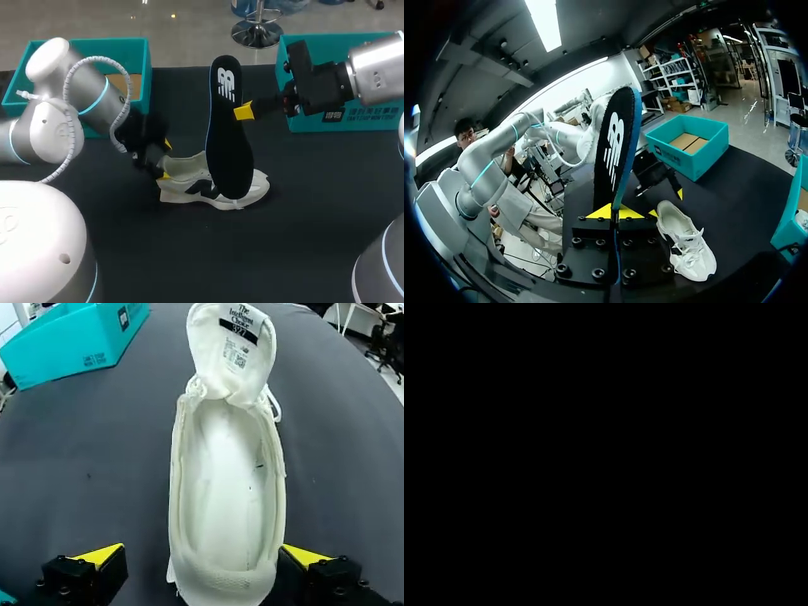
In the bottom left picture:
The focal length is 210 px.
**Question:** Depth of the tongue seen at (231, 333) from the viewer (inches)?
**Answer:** 5.4in

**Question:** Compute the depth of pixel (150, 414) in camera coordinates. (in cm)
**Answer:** 28.8cm

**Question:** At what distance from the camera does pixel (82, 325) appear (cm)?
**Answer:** 28.7cm

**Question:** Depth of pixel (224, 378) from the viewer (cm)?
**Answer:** 16.1cm

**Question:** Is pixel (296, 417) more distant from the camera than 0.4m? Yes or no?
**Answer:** no

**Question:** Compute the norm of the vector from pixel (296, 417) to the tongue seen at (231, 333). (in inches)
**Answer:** 7.3in

